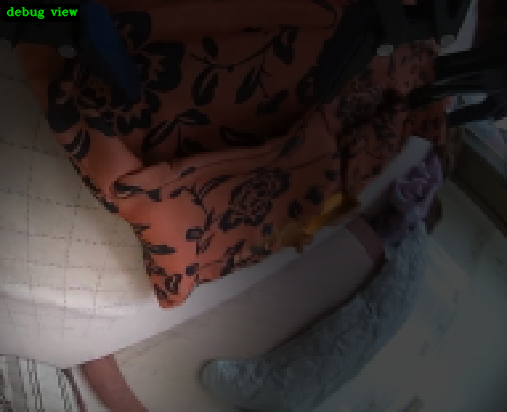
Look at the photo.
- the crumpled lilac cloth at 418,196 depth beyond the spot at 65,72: 50.4 cm.
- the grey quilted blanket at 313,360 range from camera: 39.9 cm.
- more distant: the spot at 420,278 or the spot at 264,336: The spot at 420,278.
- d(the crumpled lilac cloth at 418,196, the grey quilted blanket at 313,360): 49.8 cm.
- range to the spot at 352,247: 58.7 cm.
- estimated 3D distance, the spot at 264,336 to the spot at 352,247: 30.3 cm.
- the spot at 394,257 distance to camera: 53.1 cm.
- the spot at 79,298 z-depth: 24.9 cm.
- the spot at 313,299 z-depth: 50.8 cm.
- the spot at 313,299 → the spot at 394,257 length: 22.4 cm.
